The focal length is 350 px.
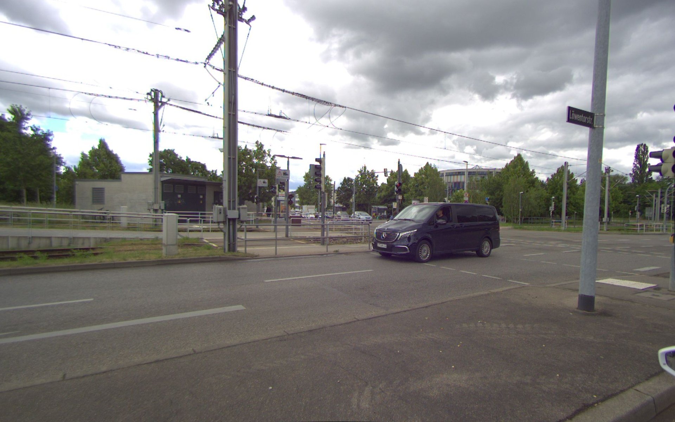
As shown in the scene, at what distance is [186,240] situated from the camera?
1486cm

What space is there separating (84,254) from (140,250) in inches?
58.6

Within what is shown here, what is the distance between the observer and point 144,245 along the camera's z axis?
12.8m

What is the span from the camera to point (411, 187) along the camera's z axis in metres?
75.0

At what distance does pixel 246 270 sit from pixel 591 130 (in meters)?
7.14

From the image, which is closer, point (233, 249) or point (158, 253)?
point (158, 253)

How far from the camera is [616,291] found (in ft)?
21.6

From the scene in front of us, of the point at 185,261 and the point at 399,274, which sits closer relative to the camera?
the point at 399,274

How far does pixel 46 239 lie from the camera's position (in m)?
13.1

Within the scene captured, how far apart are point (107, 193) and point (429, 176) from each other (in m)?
49.2

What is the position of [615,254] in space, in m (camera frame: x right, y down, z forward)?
(10.42, 1.48, 13.10)

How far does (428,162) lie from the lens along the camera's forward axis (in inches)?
2486

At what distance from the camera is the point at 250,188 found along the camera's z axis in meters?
35.0

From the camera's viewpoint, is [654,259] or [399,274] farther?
[654,259]

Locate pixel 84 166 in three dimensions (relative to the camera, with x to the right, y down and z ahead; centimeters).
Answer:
(-2494, -440, 3383)

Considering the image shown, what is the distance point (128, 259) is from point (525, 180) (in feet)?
225

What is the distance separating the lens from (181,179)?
2895 centimetres

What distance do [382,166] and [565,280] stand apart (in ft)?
115

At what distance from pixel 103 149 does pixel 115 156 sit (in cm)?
138

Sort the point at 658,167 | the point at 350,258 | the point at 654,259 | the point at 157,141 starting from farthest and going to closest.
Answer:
the point at 157,141 → the point at 654,259 → the point at 350,258 → the point at 658,167

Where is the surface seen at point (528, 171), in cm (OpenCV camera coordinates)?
(3579, -761, 6589)

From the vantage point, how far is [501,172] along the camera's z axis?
66923 millimetres

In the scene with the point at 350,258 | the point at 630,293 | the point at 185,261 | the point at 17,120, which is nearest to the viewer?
the point at 630,293
